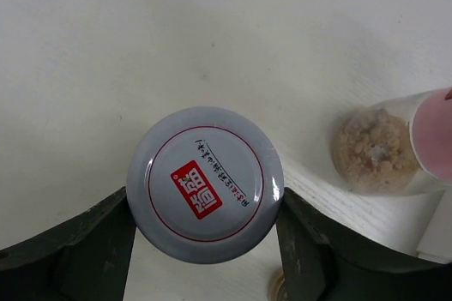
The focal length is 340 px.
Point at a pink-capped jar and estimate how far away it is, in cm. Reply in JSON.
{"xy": [428, 141], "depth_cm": 15.0}
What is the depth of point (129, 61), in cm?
22.7
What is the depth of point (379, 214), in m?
0.234
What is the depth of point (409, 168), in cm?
16.9
